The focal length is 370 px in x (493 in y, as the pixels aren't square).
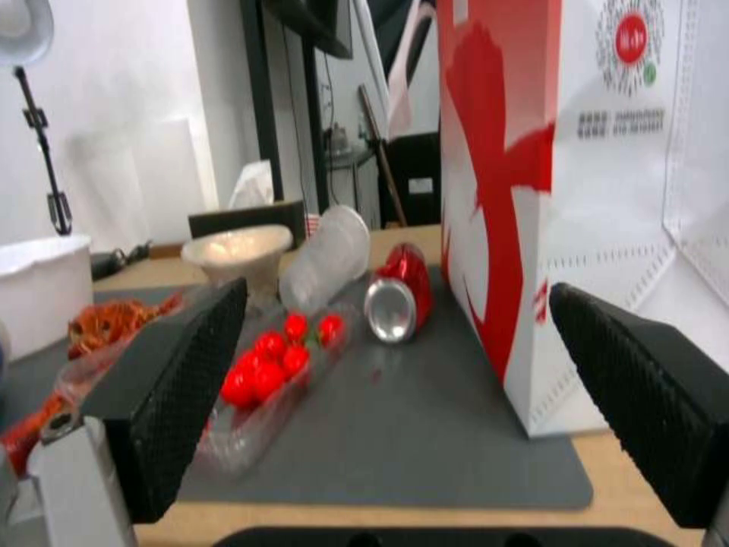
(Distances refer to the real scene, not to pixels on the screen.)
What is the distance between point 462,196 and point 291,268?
23.2 cm

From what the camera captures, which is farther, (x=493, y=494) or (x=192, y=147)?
(x=192, y=147)

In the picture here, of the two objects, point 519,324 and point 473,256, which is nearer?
point 519,324

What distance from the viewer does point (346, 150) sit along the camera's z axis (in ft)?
6.268

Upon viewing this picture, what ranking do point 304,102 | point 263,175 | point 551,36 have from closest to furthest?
point 551,36, point 263,175, point 304,102

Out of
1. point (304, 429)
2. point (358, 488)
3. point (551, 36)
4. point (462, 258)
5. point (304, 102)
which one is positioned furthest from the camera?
point (304, 102)

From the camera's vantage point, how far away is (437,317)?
0.438 metres

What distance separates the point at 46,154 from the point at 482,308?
985 millimetres

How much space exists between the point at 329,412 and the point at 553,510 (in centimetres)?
17.4

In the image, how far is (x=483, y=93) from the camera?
0.895 ft

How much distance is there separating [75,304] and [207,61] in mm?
523

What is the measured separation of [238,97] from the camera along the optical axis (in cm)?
96.9

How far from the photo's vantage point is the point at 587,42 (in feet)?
0.667

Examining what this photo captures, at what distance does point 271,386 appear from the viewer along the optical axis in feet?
1.027

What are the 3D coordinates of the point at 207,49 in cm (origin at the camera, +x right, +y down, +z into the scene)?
(-37.0, -39.2, 85.1)

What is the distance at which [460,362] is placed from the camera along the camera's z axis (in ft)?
1.149

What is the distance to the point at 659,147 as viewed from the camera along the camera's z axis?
22.1 centimetres

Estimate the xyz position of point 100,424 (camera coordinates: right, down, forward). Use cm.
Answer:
(-4.7, 2.0, 6.4)

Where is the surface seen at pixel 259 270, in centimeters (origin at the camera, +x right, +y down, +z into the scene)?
(-14.1, -0.3, 48.6)

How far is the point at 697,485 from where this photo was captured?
2.77 inches

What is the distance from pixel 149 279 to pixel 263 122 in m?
0.408

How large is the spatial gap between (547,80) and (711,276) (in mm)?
151
